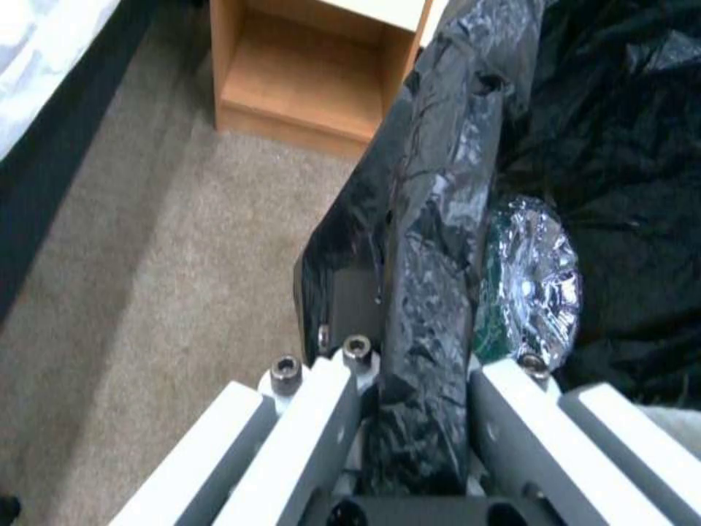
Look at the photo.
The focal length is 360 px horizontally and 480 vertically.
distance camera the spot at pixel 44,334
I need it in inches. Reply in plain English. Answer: Looking through the camera, the spot at pixel 44,334 is about 21.3 in away.
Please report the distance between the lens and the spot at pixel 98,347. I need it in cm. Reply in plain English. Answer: The z-distance from the camera to the spot at pixel 98,347 is 55.5 cm.
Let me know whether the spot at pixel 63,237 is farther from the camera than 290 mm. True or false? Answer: true
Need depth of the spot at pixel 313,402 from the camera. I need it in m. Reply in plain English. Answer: Measured from the camera, the spot at pixel 313,402 is 0.077 m away.
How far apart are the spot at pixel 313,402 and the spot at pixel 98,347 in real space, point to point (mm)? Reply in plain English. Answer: Measured in 3D, the distance from the spot at pixel 313,402 to the spot at pixel 98,347 is 619 mm.
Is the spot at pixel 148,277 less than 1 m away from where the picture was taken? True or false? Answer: true
